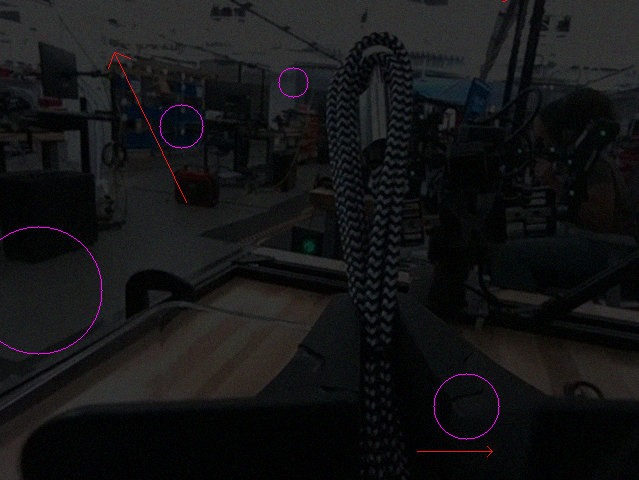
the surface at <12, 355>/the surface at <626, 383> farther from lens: the surface at <12, 355>
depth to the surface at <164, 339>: 553 mm
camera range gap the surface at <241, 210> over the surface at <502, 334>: 4115 mm
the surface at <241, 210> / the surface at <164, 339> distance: 4257 mm
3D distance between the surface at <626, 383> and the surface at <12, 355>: 2293 mm
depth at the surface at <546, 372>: 525 mm
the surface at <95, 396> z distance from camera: 439 mm
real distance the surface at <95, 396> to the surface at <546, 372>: 518 mm
